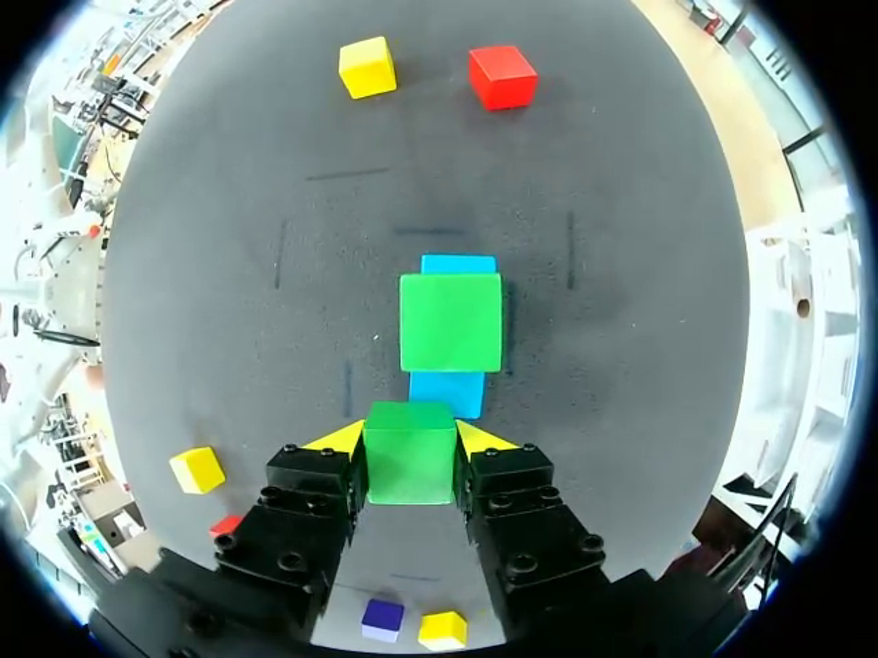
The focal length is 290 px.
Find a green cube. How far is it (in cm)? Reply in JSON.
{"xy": [449, 311], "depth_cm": 8.4}
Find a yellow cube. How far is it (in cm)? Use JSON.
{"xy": [199, 473], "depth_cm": 14.3}
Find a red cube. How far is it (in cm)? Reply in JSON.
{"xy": [504, 78], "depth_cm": 10.9}
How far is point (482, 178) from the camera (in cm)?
14.0
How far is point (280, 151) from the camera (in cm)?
15.6
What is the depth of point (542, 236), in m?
0.136
